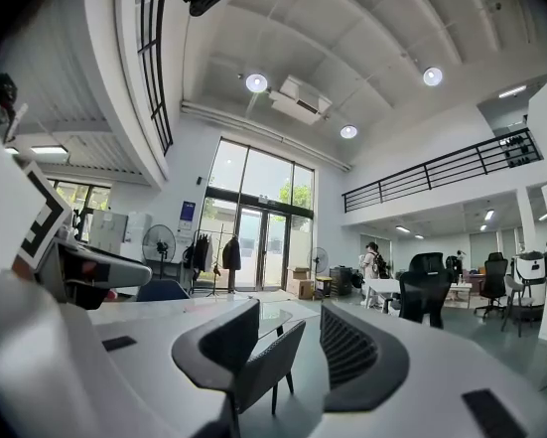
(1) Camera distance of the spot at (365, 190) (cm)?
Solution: Roughly 494.3 centimetres from the viewpoint.
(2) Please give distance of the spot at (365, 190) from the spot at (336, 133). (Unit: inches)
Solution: My estimate is 107.1 inches.
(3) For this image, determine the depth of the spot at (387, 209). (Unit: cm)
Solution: I'd say 396.4 centimetres.
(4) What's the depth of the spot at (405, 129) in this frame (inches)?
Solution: 141.7 inches, roughly.
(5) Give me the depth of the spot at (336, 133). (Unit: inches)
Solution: It's about 218.2 inches away.
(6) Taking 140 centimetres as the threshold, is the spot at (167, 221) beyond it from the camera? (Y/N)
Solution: Y
